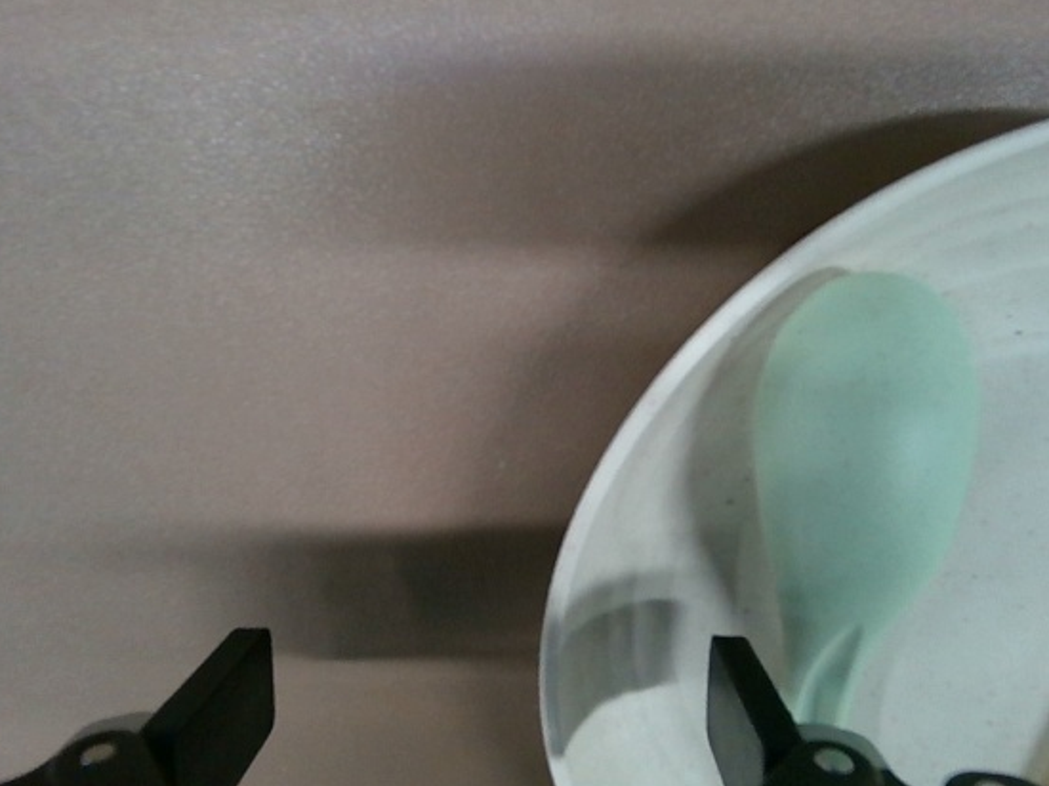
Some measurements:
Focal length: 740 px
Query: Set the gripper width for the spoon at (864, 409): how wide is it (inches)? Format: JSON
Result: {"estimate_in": 1.6}
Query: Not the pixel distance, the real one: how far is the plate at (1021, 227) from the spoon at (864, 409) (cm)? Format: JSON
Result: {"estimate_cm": 4.0}
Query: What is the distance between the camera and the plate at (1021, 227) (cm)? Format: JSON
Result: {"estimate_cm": 12.6}
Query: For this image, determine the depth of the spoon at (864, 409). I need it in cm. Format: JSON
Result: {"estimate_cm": 13.5}
